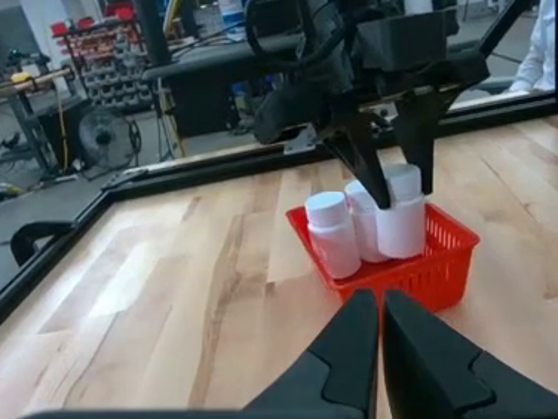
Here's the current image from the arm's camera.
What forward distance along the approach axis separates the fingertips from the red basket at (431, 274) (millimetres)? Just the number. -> 215
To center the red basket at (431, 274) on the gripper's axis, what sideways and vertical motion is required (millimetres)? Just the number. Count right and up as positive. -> 58, -94
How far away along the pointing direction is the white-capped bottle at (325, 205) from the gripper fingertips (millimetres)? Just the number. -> 272
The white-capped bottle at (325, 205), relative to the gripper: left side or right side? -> left
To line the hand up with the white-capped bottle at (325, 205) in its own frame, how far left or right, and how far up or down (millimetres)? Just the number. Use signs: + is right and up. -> -19, -61
